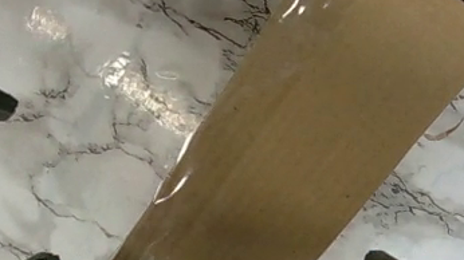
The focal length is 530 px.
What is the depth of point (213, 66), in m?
0.24
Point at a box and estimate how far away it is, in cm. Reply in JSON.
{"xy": [376, 38], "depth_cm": 13.4}
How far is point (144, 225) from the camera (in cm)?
16.3
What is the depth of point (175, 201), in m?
0.16
